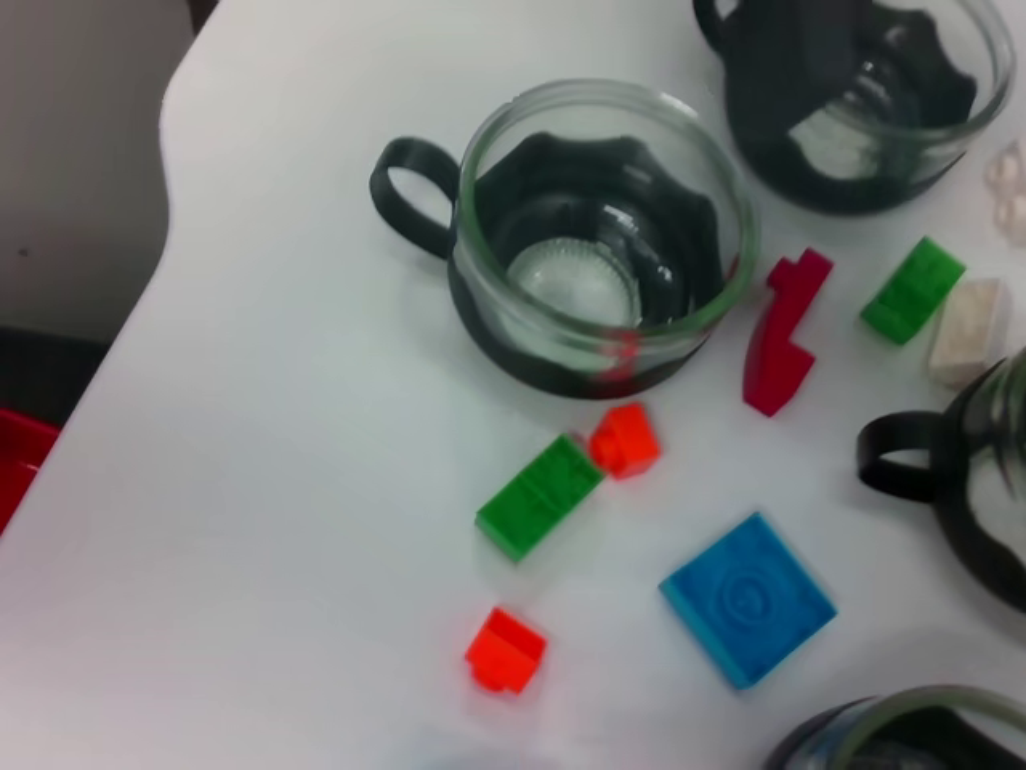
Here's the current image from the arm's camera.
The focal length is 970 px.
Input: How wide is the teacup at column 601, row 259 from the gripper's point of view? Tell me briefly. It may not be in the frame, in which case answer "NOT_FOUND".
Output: My estimate is 80 millimeters.
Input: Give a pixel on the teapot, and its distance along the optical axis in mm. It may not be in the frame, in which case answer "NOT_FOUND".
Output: NOT_FOUND
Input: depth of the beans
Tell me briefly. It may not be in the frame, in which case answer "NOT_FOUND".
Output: NOT_FOUND
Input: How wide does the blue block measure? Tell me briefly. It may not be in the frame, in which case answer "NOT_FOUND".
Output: My estimate is 34 millimeters.
